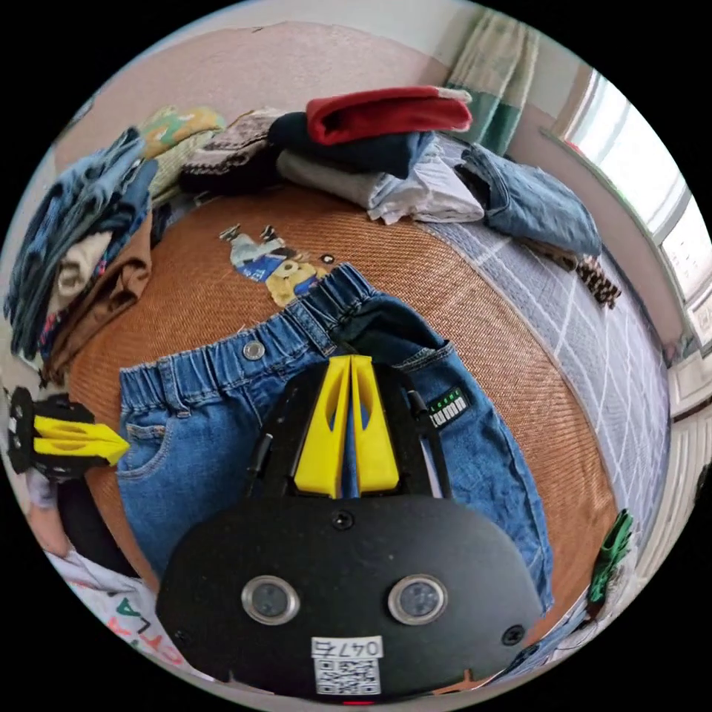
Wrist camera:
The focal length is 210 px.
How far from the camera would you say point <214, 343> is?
Point <214, 343> sits about 6.2 in away.
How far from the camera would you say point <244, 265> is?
Point <244, 265> sits about 8.0 in away.
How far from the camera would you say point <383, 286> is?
Point <383, 286> sits about 8.5 in away.
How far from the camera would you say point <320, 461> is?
Point <320, 461> sits about 2.6 in away.
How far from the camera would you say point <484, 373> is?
Point <484, 373> sits about 7.9 in away.
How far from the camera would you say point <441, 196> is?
Point <441, 196> sits about 9.5 in away.
